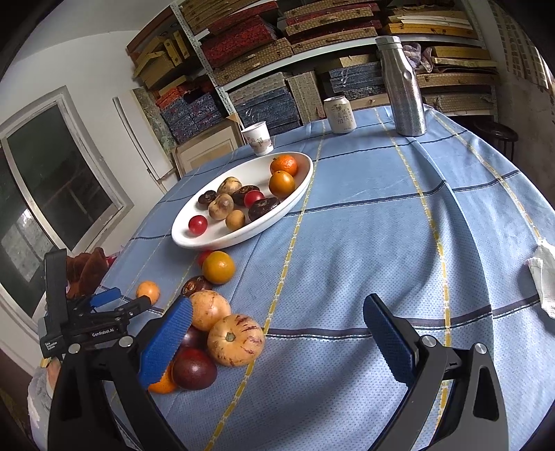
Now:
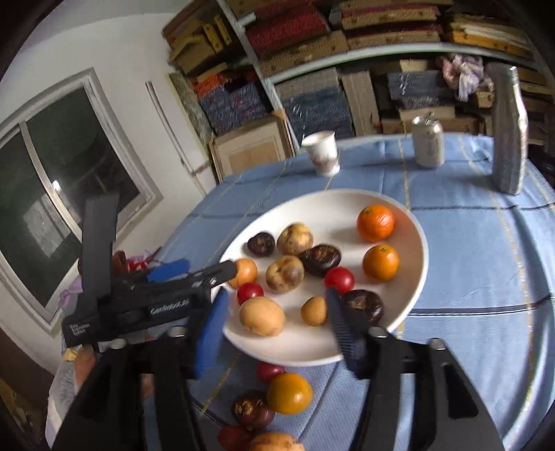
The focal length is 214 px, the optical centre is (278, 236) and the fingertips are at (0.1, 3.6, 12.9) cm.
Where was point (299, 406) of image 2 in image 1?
[222, 269]
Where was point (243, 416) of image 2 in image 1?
[188, 292]
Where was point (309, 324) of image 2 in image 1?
[232, 225]
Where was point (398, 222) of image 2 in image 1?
[299, 162]
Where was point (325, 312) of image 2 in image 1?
[242, 216]
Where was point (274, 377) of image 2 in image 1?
[207, 257]
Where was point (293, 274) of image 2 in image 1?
[225, 203]
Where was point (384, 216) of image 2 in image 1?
[289, 160]
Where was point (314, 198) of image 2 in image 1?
[246, 164]
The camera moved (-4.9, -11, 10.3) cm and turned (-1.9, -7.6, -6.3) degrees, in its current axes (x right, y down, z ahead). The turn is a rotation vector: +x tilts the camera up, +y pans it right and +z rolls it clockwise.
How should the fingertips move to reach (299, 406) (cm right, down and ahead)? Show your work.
Match in image 1: (222, 269)
Lens distortion: too large to triangulate
Depth ~ 12.7 cm
Right of the camera ~ 1.6 cm
Down from the camera ~ 13.1 cm
Offset = (right, down, depth) - fingertips = (1.6, 13.1, 12.7) - (0.1, 3.6, 12.9) = (1.5, 9.5, -0.2) cm
Would the fingertips close on that exact spot? no
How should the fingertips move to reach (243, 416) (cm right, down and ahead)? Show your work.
Match in image 1: (188, 292)
Lens distortion: too large to triangulate
Depth ~ 13.5 cm
Right of the camera ~ -3.1 cm
Down from the camera ~ 15.7 cm
Offset = (right, down, depth) - fingertips = (-3.1, 15.7, 13.5) - (0.1, 3.6, 12.9) = (-3.2, 12.1, 0.6) cm
Would the fingertips close on that exact spot? no
